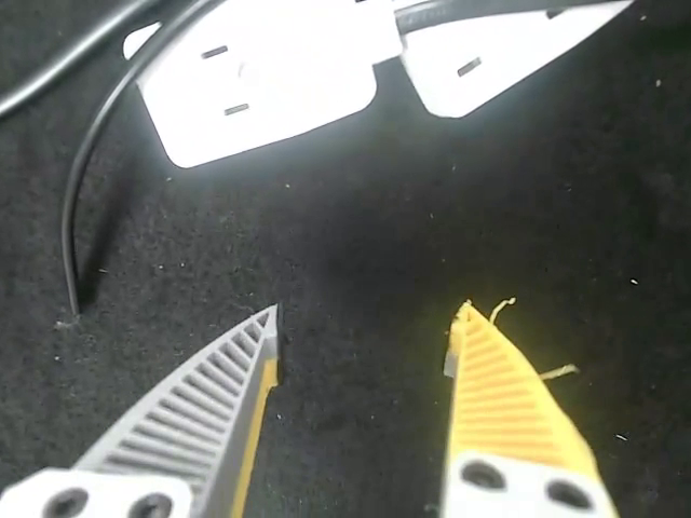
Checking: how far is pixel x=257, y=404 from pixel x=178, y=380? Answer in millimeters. about 17mm
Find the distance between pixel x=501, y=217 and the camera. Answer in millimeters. about 142mm
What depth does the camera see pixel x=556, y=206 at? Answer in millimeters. about 142mm
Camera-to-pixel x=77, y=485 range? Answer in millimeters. about 71mm
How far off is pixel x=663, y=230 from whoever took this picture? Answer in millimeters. about 145mm
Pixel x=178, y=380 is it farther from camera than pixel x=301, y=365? no
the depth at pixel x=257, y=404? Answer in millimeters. about 103mm
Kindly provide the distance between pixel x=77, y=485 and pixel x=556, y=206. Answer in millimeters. about 132mm
